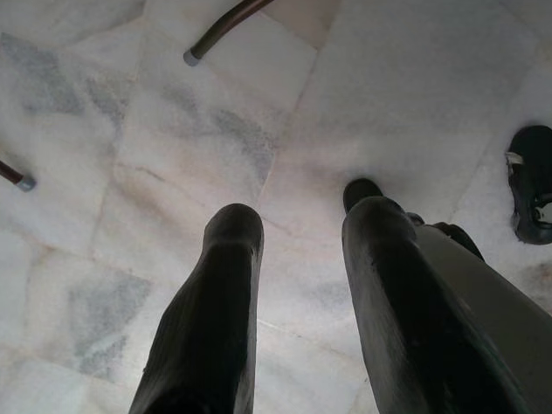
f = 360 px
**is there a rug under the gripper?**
no, there's just bare floor under it.

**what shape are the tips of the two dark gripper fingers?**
the tips are rounded.

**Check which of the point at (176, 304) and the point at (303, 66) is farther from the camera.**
The point at (303, 66).

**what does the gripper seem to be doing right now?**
it seems to be just hanging open over the floor, not holding anything.

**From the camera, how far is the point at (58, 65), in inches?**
About 24.8 inches.

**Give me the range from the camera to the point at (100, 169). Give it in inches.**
About 25.5 inches.

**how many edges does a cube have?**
a cube has 12 edges.

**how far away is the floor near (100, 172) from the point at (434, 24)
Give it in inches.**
About 24.1 inches.

